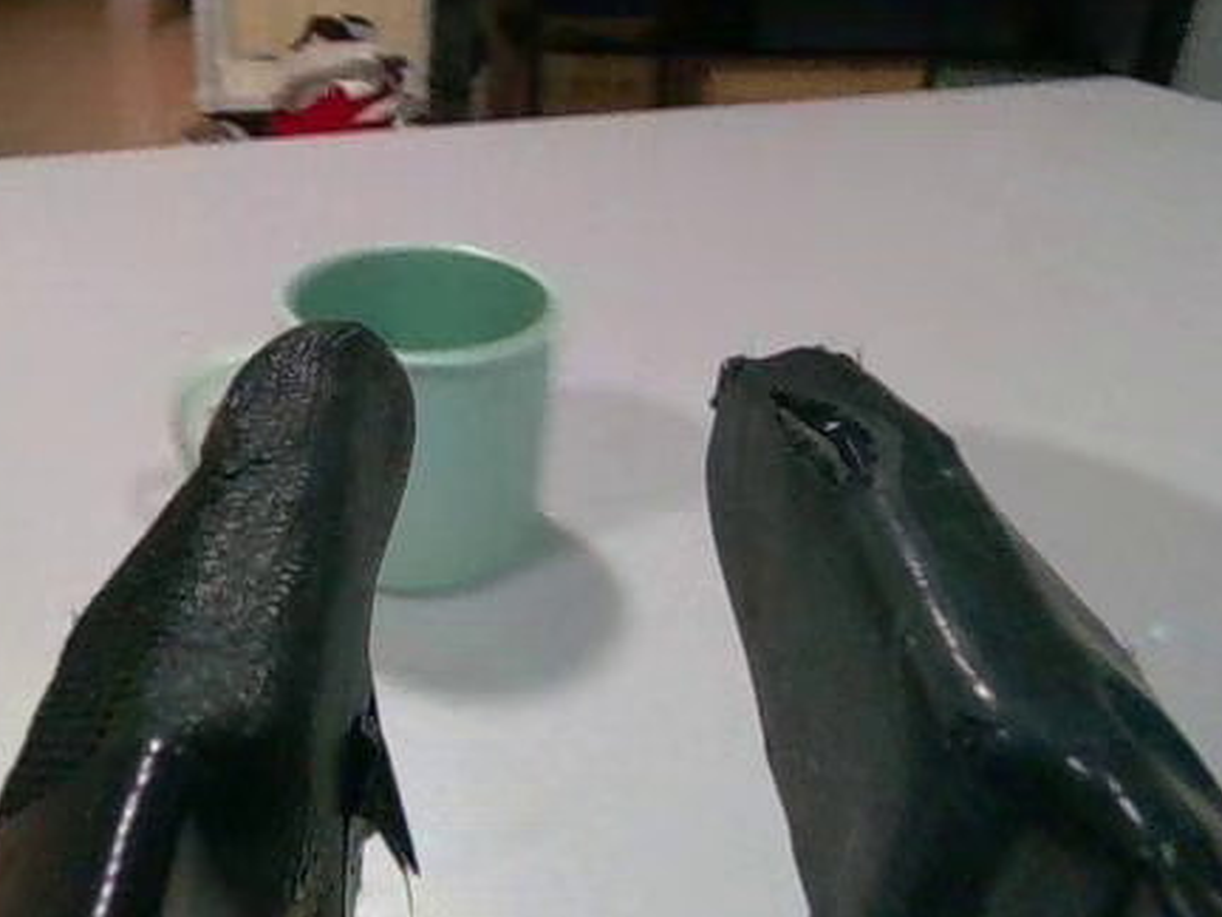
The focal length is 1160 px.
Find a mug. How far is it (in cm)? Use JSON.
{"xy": [462, 315], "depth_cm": 36.2}
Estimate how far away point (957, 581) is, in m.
0.064
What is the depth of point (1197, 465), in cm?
41.3
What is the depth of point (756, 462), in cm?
8.9
